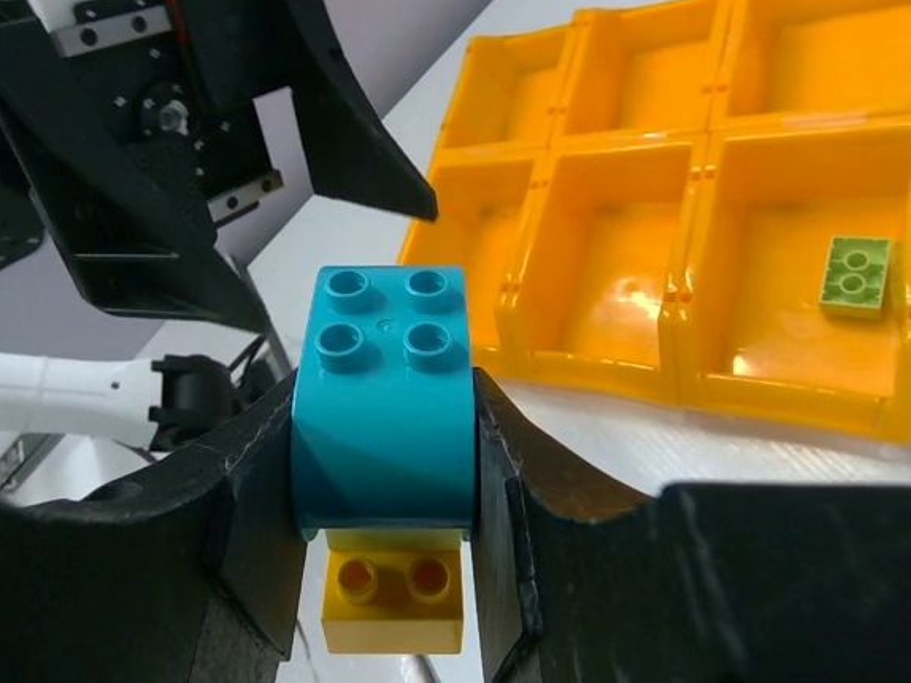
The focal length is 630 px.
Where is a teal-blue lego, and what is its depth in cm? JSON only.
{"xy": [383, 389], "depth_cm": 10.8}
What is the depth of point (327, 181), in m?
0.285
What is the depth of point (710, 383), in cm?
38.2
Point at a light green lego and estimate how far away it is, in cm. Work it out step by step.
Pixel: (853, 293)
Endpoints: (849, 317), (859, 236)
Size in pixels = sqrt((859 - 849)^2 + (317 - 236)^2) = 82 px
Actual size ≈ 5.2 cm
Distance = focal length * actual size / size in pixels = 630 * 5.2 / 82 = 40.0 cm
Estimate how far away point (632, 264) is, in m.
0.494
